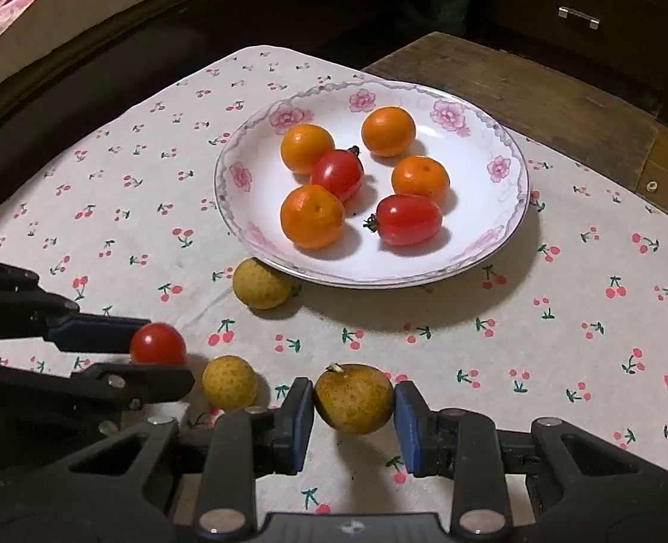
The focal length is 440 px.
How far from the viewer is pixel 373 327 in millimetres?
222

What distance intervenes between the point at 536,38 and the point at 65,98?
0.937m

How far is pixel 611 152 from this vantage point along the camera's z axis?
0.311 m

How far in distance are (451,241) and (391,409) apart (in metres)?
0.129

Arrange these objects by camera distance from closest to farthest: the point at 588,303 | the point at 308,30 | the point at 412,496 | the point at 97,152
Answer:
1. the point at 412,496
2. the point at 588,303
3. the point at 97,152
4. the point at 308,30

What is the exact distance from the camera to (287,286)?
8.79 inches

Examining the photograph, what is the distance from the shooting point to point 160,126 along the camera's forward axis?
347 millimetres

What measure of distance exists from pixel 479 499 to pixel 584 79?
1061 millimetres

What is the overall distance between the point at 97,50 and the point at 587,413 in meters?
0.489

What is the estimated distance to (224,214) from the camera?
22.8 centimetres

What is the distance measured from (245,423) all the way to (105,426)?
6.6cm

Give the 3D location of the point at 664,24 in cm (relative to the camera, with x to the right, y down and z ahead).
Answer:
(65.2, -50.8, 59.6)

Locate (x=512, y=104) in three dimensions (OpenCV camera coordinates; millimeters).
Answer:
(158, -152, 355)

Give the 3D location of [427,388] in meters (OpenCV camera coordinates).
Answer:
(0.044, 0.055, 0.200)

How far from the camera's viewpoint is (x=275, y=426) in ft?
0.337

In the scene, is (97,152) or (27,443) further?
(97,152)

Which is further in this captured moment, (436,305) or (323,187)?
(323,187)

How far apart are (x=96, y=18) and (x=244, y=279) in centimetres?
32.9

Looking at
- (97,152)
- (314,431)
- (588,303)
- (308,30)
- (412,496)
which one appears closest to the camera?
(412,496)

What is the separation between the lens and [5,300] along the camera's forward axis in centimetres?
14.4

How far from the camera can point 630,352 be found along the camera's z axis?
0.195 m

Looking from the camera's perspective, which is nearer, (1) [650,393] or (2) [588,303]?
(1) [650,393]

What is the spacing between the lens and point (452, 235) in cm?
24.4
